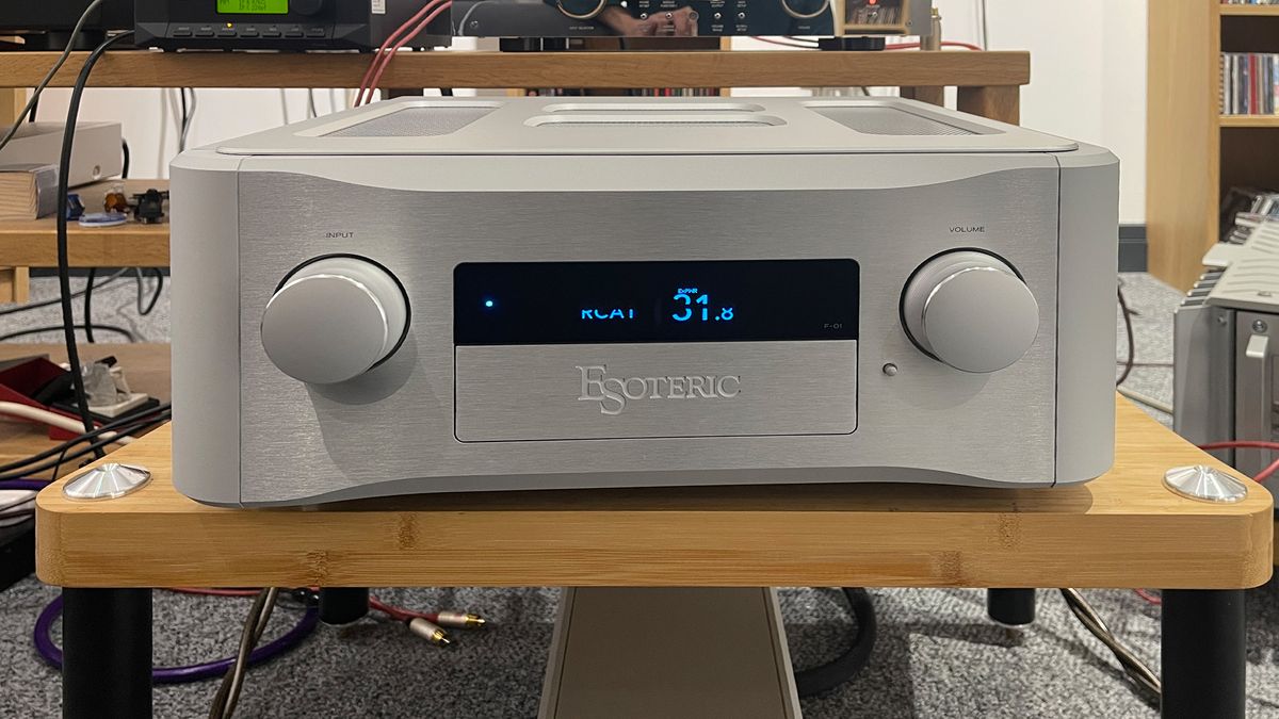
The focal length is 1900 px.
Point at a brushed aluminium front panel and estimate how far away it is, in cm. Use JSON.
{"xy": [642, 227], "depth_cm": 85.9}
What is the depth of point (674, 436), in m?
0.870
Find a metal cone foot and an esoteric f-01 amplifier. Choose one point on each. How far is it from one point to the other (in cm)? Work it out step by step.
Metal cone foot: pixel (108, 481), depth ~ 91.8 cm
Esoteric f-01 amplifier: pixel (640, 297), depth ~ 86.7 cm
Offset across the image ~ 27.1 cm
Depth offset = 91.8 - 86.7 = 5.1 cm
Distance = sqrt(offset across the image**2 + depth offset**2) = sqrt(27.1**2 + 5.1**2) = 27.6 cm
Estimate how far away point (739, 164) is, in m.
0.862
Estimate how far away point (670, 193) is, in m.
0.855
